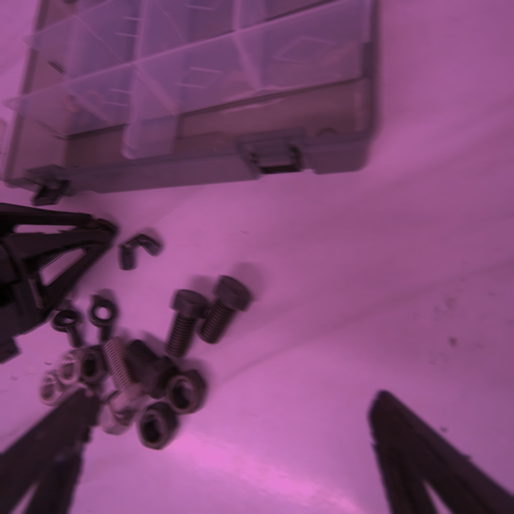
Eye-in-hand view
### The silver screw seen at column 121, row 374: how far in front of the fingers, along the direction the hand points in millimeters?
84 millimetres

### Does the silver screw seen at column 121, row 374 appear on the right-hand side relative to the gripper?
No

